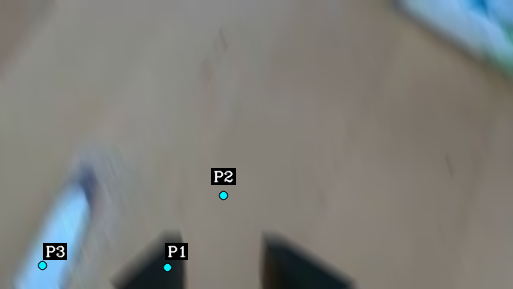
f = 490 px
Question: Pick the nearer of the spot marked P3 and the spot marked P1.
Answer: the spot marked P1

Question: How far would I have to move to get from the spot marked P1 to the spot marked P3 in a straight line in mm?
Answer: 98 millimetres

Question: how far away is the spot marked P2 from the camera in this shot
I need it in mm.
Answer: 182 millimetres

